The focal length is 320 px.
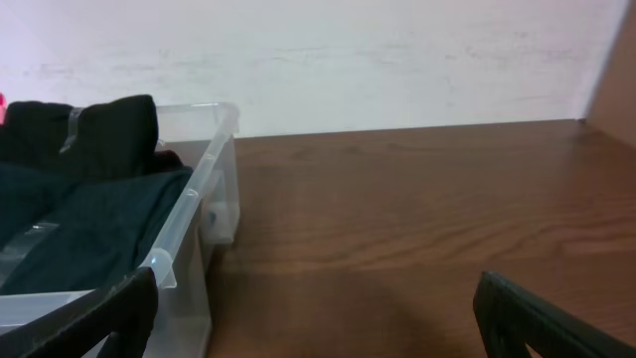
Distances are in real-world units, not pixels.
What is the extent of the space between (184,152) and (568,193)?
49.5cm

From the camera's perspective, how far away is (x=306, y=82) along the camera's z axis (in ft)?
1.882

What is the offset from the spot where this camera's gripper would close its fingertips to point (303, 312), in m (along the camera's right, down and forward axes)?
(-0.010, 0.084, 0.188)

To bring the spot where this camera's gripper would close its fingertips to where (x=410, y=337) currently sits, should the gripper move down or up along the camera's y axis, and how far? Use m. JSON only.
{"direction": "down", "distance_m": 0.095}

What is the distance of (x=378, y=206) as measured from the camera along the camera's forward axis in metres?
0.415

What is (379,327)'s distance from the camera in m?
0.269

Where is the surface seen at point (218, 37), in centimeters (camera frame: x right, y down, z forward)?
(-16.0, -23.1, 52.8)

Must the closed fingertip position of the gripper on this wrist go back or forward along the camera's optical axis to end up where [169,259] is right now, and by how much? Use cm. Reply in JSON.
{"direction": "forward", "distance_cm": 6.6}

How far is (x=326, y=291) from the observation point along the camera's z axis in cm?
30.1

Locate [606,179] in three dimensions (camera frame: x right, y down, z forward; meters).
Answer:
(0.408, 0.003, 0.447)

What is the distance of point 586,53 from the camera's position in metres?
0.573

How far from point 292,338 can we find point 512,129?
560 millimetres

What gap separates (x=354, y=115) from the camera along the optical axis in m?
0.610

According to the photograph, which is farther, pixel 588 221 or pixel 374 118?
pixel 374 118

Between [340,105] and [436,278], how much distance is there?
1.233 ft

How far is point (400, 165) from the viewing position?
50.3 cm

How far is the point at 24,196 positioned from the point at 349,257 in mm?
274

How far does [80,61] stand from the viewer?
53.6 centimetres

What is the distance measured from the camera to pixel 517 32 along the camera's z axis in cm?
55.0

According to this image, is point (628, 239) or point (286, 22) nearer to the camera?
point (628, 239)

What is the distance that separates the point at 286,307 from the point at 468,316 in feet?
0.516

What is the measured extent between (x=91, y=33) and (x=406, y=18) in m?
0.514

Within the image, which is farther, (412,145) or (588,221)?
(412,145)

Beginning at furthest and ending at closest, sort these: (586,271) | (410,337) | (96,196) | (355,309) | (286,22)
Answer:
(286,22)
(586,271)
(355,309)
(410,337)
(96,196)

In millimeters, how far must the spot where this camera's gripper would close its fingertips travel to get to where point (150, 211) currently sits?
160

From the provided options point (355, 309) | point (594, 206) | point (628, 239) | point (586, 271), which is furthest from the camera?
point (594, 206)

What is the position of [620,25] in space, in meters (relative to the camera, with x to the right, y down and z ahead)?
(0.525, -0.262, 0.551)
